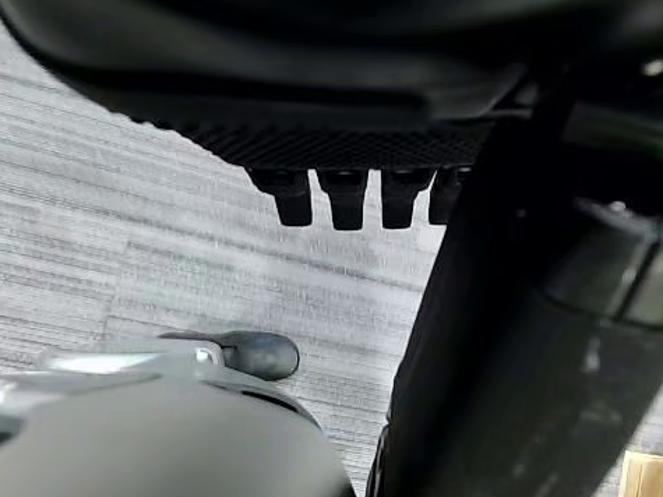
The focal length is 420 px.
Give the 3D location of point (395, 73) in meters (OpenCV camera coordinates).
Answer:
(0.008, -0.021, 0.052)

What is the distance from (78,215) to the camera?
0.586m

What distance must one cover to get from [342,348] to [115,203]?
35.8cm

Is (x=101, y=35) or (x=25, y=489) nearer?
(x=101, y=35)

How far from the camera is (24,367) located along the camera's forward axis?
0.558 meters

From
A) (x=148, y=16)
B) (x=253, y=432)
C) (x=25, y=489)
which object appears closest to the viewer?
(x=148, y=16)

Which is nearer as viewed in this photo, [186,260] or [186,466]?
[186,466]

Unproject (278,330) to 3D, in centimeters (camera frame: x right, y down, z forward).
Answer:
(-7.2, 11.6, 59.2)

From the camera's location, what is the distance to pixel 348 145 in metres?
0.079

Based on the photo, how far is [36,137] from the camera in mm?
593

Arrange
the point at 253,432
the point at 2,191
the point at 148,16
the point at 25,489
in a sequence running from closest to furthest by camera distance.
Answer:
the point at 148,16 → the point at 25,489 → the point at 253,432 → the point at 2,191

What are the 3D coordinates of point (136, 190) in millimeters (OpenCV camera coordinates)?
(-254, -73, 596)

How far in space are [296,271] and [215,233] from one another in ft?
0.392

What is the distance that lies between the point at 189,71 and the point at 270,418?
0.342ft

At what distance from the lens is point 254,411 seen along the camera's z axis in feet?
0.440

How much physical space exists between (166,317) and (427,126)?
0.576 meters

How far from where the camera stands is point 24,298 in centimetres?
56.8

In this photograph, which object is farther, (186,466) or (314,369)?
(314,369)

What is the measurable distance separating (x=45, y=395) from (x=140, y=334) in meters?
0.498

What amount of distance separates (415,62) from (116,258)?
0.606 metres

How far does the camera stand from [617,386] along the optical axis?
0.044 m

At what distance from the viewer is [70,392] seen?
109mm

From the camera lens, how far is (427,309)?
6.1 centimetres
